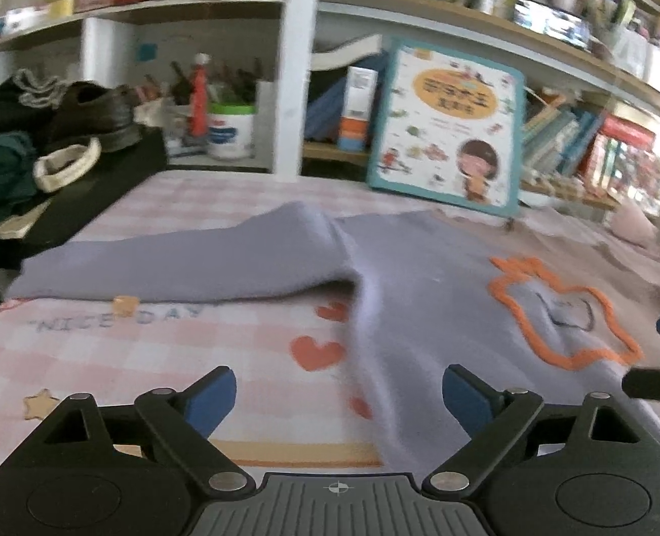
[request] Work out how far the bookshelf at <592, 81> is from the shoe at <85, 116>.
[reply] approx. 972 mm
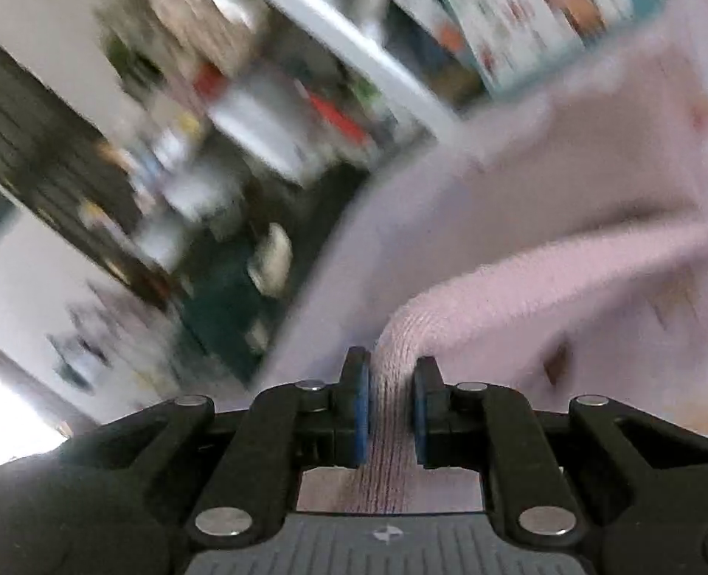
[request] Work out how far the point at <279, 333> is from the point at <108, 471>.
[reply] approx. 741 mm
